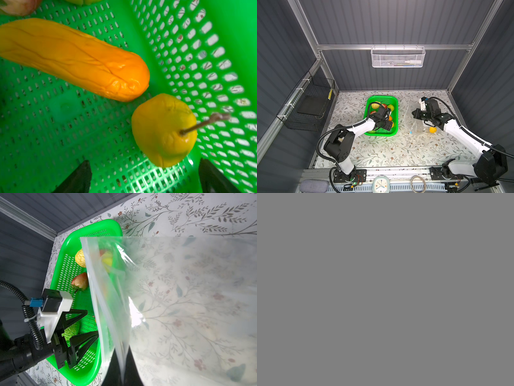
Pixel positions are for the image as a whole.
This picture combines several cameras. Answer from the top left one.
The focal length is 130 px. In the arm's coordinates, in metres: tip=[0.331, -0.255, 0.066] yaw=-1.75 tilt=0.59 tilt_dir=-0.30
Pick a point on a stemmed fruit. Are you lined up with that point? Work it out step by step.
Stemmed fruit: pixel (162, 130)
Spot straight below the gripper: (140, 148)
Gap right in the image ≈ 0.012 m
Gap up in the image ≈ 0.024 m
Image right, in the arm's axes = (cos(yaw), sin(yaw)) = (cos(-1.75), sin(-1.75)) = (-0.178, -0.984)
Image up, in the arm's axes = (-sin(yaw), cos(yaw)) = (0.984, -0.178)
Move = gap right × image right + gap up × image up = 0.012 × (-0.178, -0.984) + 0.024 × (0.984, -0.178) = (0.021, -0.016) m
Goal = tip + move = (0.331, -0.255) + (0.021, -0.016) = (0.352, -0.271) m
Length of the move = √(0.021² + (-0.016)²) = 0.026 m
Lined up (within 0.02 m)? 0.026 ≥ 0.02, so no
